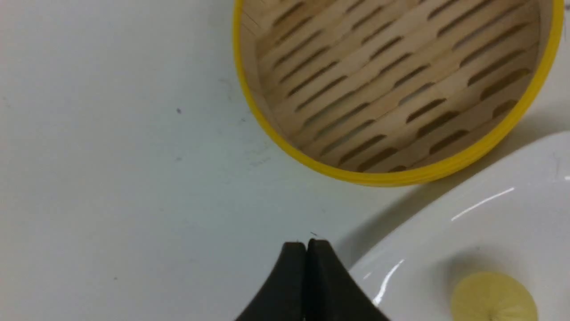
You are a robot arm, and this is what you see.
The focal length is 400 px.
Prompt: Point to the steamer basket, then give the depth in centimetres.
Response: x=401, y=178, 26.9 centimetres

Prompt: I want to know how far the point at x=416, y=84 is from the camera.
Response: 30.2 centimetres

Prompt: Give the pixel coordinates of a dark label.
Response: not found

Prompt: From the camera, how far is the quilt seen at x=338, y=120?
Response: not found

